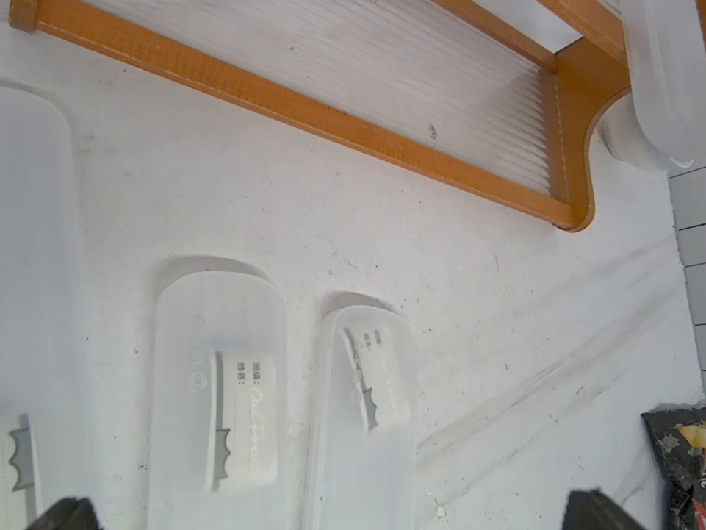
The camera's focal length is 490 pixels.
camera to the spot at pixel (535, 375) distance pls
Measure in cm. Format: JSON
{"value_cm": 46.8}
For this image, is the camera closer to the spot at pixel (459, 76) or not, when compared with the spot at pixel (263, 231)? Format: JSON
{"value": false}
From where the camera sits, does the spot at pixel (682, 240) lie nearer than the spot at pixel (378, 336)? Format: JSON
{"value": false}
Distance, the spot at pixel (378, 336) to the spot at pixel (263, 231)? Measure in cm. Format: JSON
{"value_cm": 10.3}
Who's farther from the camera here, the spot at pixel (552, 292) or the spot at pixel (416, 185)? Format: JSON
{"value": "spot at pixel (552, 292)"}
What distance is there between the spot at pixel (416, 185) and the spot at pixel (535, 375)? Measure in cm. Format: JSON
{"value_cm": 19.7}
